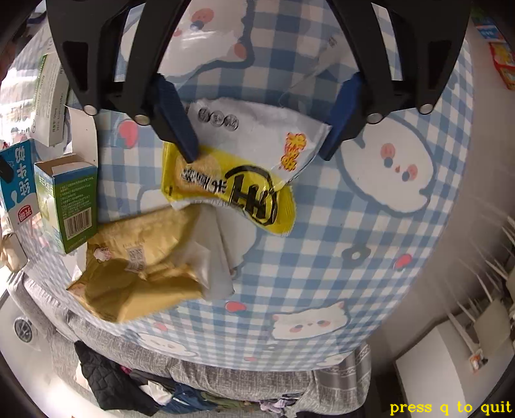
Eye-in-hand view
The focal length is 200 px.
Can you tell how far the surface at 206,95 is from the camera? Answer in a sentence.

The depth is 10.9 centimeters.

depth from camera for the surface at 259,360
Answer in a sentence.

That's 26.6 centimeters.

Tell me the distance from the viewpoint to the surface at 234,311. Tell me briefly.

19.8 centimeters or so.

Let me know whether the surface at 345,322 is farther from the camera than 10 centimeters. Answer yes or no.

yes

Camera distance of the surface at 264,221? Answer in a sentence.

That's 11.4 centimeters.

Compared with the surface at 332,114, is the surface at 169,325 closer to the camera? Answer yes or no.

no

